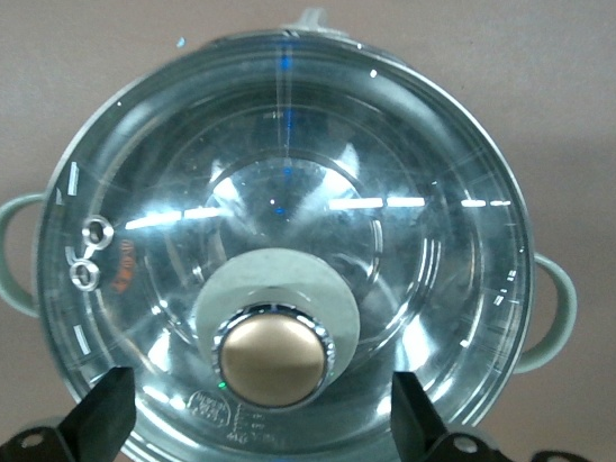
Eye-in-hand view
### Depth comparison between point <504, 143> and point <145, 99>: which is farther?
Point <504, 143> is further.

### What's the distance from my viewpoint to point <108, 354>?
About 0.228 m from the camera.

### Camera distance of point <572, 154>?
Its depth is about 0.331 m.

